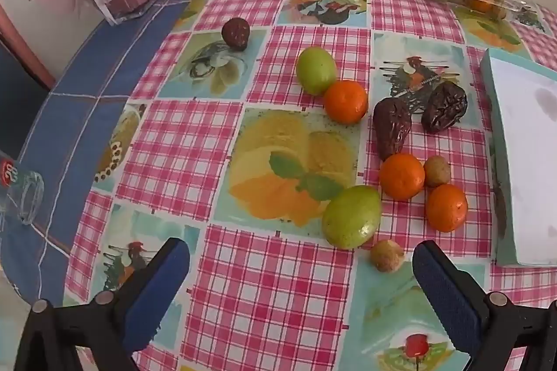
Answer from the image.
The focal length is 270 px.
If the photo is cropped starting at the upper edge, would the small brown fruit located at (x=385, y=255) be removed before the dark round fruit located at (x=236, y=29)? no
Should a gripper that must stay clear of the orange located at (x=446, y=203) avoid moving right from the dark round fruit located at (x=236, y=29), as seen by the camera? yes
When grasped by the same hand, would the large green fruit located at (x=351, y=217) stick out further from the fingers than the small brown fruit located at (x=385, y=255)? yes
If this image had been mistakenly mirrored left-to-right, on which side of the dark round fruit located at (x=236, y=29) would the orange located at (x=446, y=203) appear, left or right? left
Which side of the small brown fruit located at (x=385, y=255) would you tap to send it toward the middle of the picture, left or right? right
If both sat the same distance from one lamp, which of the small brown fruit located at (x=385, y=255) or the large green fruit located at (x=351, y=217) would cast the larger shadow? the large green fruit
